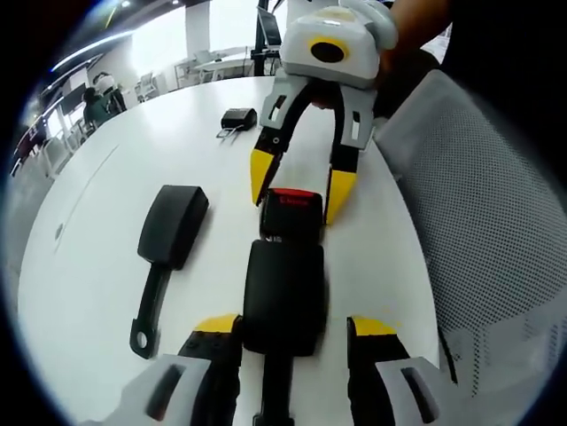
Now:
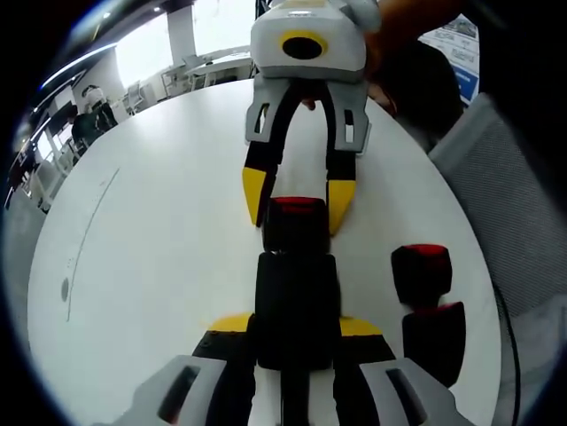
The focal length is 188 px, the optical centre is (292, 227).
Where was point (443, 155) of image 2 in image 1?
[388, 134]
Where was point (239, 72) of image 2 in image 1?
[247, 70]
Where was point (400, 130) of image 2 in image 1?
hidden
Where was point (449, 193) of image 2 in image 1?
[384, 166]
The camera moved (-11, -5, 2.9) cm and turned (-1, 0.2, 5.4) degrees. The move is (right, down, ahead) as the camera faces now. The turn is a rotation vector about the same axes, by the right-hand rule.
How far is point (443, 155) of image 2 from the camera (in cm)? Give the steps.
In image 1: (388, 134)
Lens distortion: too large to triangulate
Depth by eye ≈ 22.1 cm
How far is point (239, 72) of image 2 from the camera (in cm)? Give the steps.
In image 1: (247, 70)
Lens distortion: too large to triangulate
Depth by eye ≈ 176.3 cm
